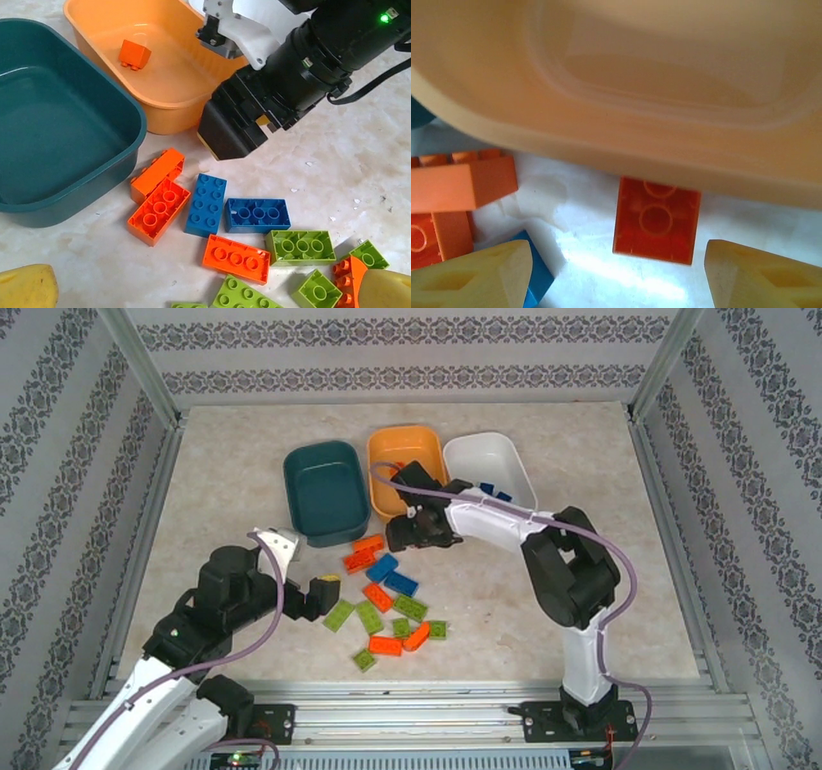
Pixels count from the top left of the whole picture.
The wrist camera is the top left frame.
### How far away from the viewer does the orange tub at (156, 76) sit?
432mm

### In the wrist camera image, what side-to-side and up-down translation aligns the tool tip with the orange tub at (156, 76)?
74mm to the left and 4mm up

